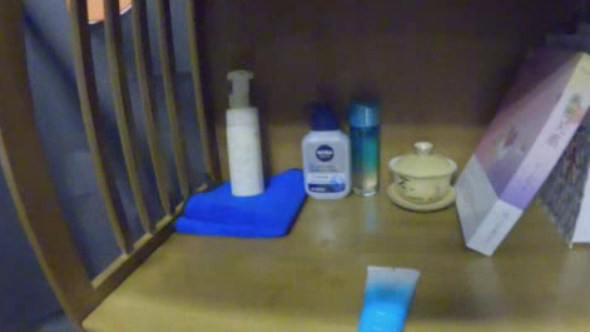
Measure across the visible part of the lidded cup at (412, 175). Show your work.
Actual size ≈ 7.6 cm
Edges: (389, 173), (452, 179)
Size in the image = √((452 - 389)² + (179 - 173)²) = 63 px
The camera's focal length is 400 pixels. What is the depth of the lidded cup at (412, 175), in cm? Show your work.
Depth = focal length × actual size / size in the image = 400 × 7.6 / 63 = 48.3 cm
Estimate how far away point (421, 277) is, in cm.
35.3
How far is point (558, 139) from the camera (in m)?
0.310
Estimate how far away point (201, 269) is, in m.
0.381
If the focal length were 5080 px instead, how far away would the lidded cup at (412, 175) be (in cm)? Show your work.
Depth = focal length × actual size / size in the image = 5080 × 7.6 / 63 = 612.8 cm
